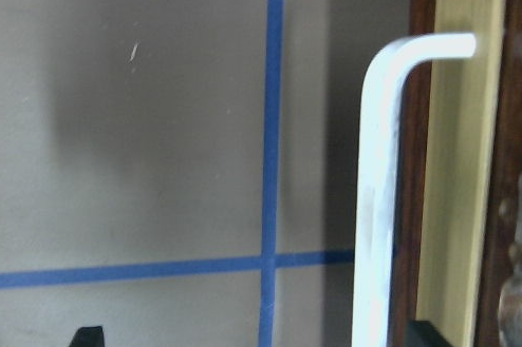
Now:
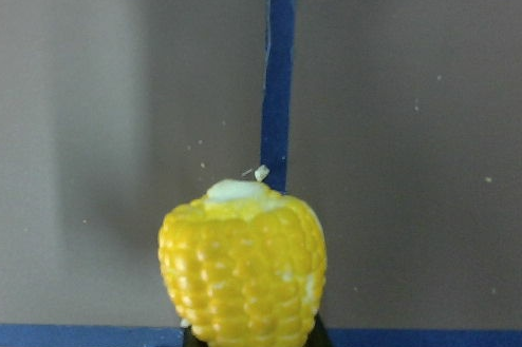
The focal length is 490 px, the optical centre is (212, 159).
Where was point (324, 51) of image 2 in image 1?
out of view
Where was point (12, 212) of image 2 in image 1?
out of view
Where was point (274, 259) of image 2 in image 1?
out of view
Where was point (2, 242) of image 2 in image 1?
out of view
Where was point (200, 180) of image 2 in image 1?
out of view
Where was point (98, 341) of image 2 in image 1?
out of view
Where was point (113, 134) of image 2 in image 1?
out of view
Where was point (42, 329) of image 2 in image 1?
out of view
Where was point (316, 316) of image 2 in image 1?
on the gripper
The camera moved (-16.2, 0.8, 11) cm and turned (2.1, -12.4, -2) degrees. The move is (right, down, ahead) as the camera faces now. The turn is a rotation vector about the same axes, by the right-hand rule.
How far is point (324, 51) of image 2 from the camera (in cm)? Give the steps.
Match in image 1: out of view, so can't triangulate
Depth ≈ 17.5 cm
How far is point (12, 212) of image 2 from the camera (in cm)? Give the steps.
Match in image 1: out of view, so can't triangulate
Depth ≈ 18.3 cm
